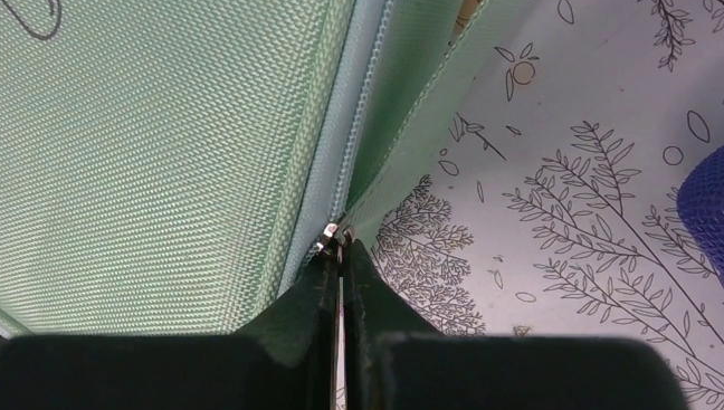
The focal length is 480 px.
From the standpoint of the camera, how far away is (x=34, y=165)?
0.450ft

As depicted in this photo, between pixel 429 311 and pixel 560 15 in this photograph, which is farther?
pixel 429 311

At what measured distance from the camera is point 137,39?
0.115 m

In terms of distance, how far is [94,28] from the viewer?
0.118 metres

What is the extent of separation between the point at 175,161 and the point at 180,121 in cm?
1.0

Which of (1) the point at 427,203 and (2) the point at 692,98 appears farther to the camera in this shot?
(1) the point at 427,203

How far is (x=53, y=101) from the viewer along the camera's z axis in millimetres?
129

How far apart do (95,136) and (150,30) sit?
0.035 meters

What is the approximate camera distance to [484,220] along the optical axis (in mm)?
192

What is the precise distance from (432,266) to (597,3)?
11.4cm

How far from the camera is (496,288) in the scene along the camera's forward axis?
0.199 metres

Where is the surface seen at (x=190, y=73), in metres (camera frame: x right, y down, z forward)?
(-0.041, -0.031, 0.112)

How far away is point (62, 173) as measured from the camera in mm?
134

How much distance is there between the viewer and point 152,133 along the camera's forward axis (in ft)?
0.395

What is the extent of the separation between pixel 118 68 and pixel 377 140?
6.8 cm

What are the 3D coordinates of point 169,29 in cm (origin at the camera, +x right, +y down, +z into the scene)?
(-4.6, -4.2, 11.1)

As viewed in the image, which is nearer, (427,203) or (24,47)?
(24,47)

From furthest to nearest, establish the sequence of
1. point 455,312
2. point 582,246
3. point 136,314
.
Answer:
1. point 455,312
2. point 582,246
3. point 136,314

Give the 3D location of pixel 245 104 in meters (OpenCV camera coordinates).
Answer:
(-0.027, -0.023, 0.109)

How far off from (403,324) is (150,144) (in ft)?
0.266

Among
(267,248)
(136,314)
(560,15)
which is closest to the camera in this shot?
(267,248)

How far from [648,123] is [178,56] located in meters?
0.147

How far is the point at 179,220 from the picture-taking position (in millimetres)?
124
